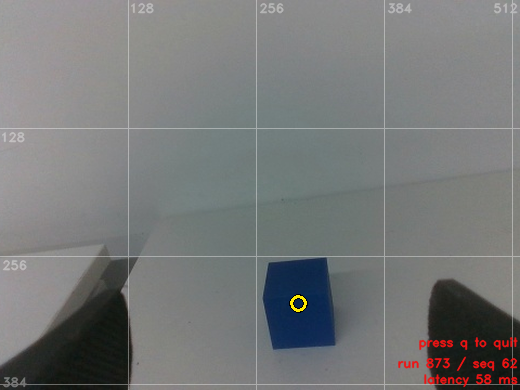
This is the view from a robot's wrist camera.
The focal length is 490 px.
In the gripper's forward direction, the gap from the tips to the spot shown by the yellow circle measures nine inches.
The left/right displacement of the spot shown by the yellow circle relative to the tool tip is one inch right.
